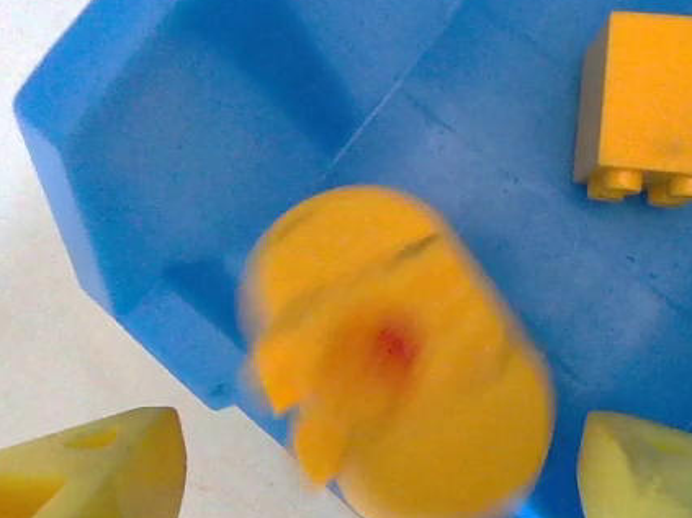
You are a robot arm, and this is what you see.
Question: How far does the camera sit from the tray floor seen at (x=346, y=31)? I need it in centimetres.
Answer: 13.6 cm

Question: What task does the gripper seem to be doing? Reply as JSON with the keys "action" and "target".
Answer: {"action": "picking up", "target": "rounded orange-yellow object"}

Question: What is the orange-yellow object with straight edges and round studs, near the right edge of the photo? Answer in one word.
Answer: Brick

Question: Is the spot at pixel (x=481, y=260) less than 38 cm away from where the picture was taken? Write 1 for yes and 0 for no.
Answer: 1

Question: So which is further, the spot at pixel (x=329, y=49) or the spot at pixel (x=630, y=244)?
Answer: The spot at pixel (x=630, y=244)

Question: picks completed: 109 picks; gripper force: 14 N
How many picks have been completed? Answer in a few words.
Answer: 109 picks

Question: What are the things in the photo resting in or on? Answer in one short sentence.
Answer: They are in a blue plastic tray that sits on a pale surface.

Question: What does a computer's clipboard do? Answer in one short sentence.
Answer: It temporarily holds copied or cut data so that it can be pasted elsewhere.

